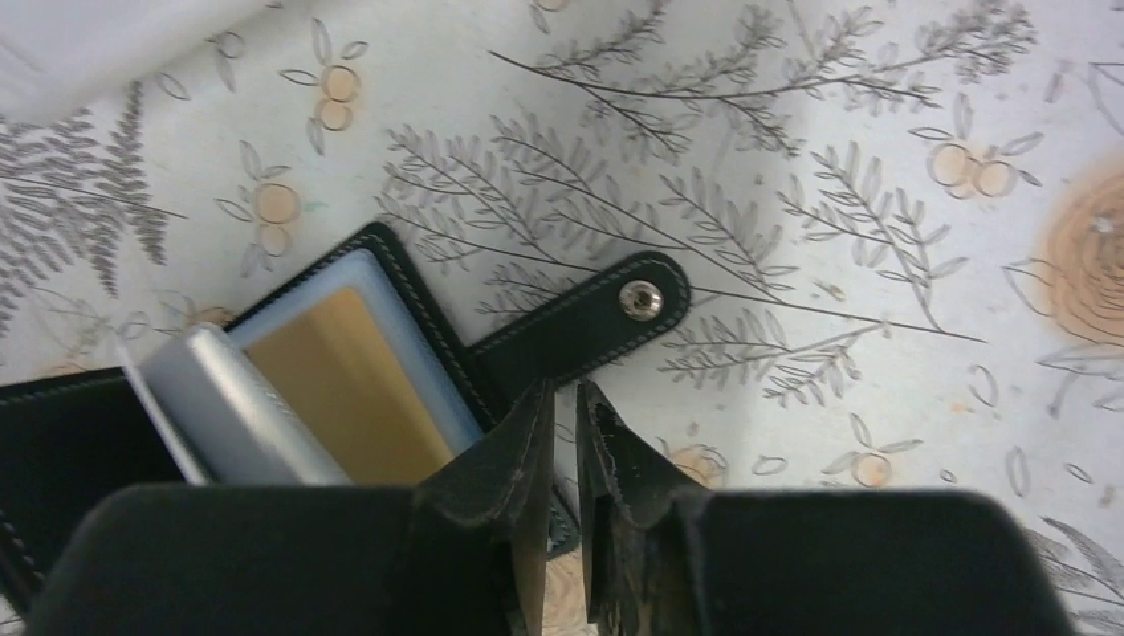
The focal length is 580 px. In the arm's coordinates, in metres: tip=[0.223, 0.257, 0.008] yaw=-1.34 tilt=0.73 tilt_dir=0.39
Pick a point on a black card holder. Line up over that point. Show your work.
Black card holder: at (80, 443)
Going straight down, the gripper lands at: (566, 390)
Error right in the image ≈ -0.084 m
Error up in the image ≈ 0.003 m
Image right, in the arm's axes = (cos(yaw), sin(yaw)) = (cos(-1.34), sin(-1.34)) = (0.229, -0.973)
Image up, in the arm's axes = (-sin(yaw), cos(yaw)) = (0.973, 0.229)
Move = error right × image right + error up × image up = -0.084 × (0.229, -0.973) + 0.003 × (0.973, 0.229) = (-0.016, 0.082) m
New position = tip + move = (0.223, 0.257) + (-0.016, 0.082) = (0.207, 0.339) m
Distance to move = √((-0.016)² + 0.082²) = 0.084 m
Lined up to begin with (within 0.02 m)? 0.084 ≥ 0.02, so no
